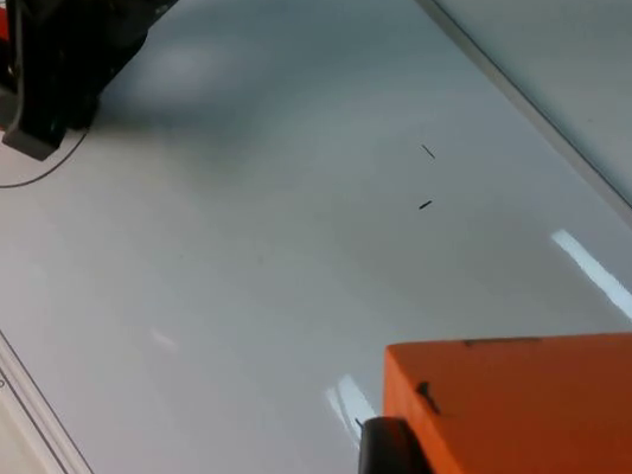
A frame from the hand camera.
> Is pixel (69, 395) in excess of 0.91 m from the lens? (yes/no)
no
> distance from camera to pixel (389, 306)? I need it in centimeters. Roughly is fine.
The camera is 43 cm from pixel (389, 306).
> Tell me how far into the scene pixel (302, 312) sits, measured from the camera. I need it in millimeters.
Estimated at 419 mm.
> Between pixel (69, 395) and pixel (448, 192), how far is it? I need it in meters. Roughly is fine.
Roughly 0.26 m.
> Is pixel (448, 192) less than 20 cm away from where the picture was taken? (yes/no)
no
